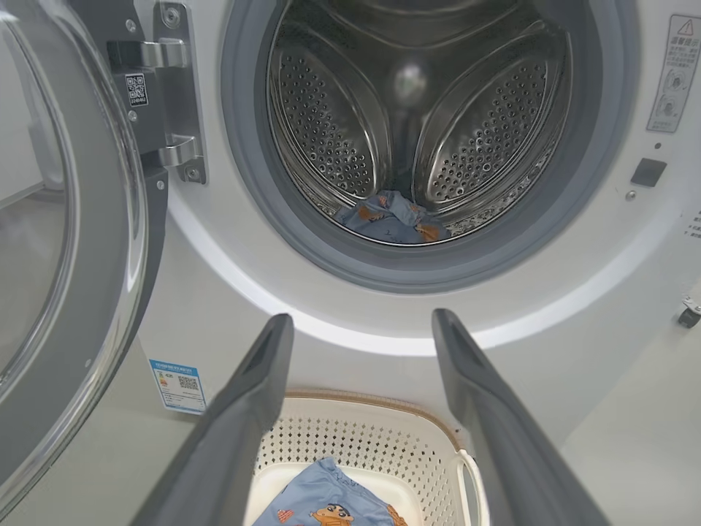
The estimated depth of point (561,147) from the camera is 30.9 centimeters.
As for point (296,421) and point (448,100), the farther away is point (448,100).
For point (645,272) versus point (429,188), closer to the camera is point (645,272).
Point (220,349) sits 43.0 centimeters from the camera.
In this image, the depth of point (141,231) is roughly 19.9 centimeters.
